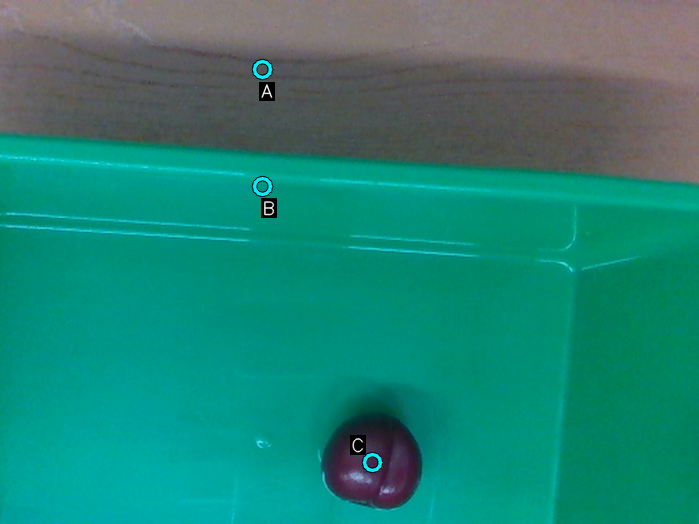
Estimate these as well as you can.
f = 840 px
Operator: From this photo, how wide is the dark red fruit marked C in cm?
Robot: 5.3 centimeters
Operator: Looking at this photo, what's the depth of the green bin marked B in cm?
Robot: 35.4 centimeters
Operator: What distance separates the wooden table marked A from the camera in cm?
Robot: 46.2 centimeters
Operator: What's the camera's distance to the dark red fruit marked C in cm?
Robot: 44.7 centimeters
